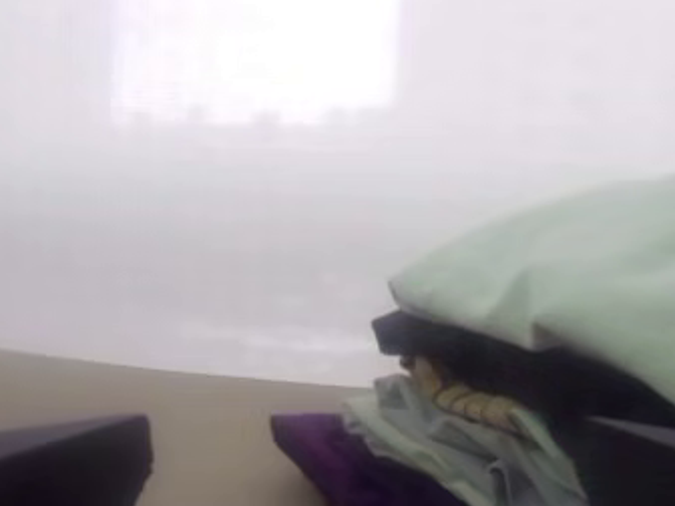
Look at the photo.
greater camera distance (the spot at x=673, y=330, the spot at x=246, y=428)	spot at x=246, y=428
Euclidean the spot at x=374, y=496–the spot at x=41, y=45 (centimetres)	61.1
depth to the spot at x=374, y=496 (centimetres)	32.6
Euclidean the spot at x=605, y=334–the spot at x=254, y=280 (centimetres)	53.5
the spot at x=223, y=73-the spot at x=605, y=334 closer to camera	spot at x=605, y=334
